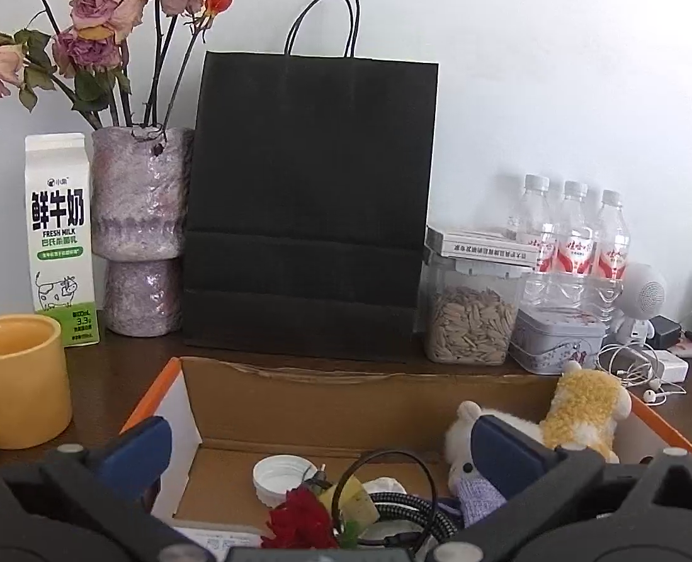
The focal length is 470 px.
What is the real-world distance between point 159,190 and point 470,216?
38.6cm

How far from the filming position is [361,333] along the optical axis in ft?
1.662

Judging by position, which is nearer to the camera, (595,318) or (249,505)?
(249,505)

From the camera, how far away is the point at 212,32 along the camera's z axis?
0.527 metres

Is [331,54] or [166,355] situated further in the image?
[331,54]

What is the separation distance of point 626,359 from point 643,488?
0.551 meters

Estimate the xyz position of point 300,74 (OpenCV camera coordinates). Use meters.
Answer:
(-0.046, -0.218, 0.461)

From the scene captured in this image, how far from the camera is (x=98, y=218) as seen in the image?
0.460 meters

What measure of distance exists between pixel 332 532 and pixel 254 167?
0.388 m

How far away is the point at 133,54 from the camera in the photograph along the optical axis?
0.512m

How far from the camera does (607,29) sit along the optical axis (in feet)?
1.783

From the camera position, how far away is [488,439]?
0.120 m

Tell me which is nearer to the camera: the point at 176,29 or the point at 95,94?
the point at 95,94

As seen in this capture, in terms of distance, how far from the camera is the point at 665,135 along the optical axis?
58.2 centimetres

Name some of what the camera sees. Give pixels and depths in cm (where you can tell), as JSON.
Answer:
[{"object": "yellow mug", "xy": [11, 381], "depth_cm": 25.4}, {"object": "black cable", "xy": [407, 507]}, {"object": "black paper bag", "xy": [313, 205], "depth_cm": 48.2}, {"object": "open cardboard box", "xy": [363, 400], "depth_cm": 31.4}, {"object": "red flower", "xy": [303, 517], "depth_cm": 16.4}, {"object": "tin", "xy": [558, 337], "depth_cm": 49.8}]

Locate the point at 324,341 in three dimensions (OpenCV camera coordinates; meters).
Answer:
(-0.023, 0.065, 0.508)

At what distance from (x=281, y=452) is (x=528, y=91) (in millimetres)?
538

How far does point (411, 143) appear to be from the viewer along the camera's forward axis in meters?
0.465
